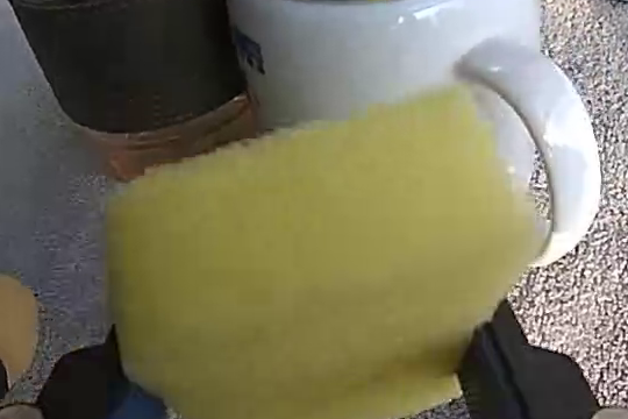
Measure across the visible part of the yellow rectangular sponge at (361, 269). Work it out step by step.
True size ≈ 5.9 cm
Opposite edges: (119, 336), (539, 221)
Apparent size = √((539 - 119)² + (336 - 221)²) = 435 px
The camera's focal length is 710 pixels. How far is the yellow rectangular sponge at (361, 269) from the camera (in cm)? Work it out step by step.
Distance from the camera = focal length × true size / apparent size = 710 × 5.9 / 435 = 9.6 cm
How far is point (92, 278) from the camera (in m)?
0.240
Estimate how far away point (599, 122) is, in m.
0.255
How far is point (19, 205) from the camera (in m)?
0.276
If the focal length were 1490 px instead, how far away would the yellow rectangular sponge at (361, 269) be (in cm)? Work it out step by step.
Distance from the camera = focal length × true size / apparent size = 1490 × 5.9 / 435 = 20.2 cm
